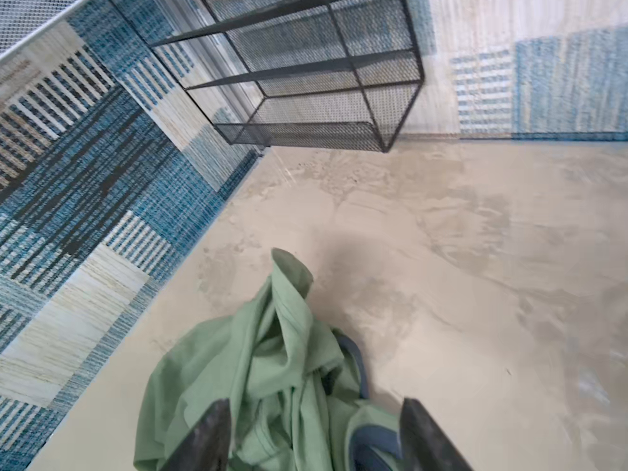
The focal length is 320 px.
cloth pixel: (273, 391)
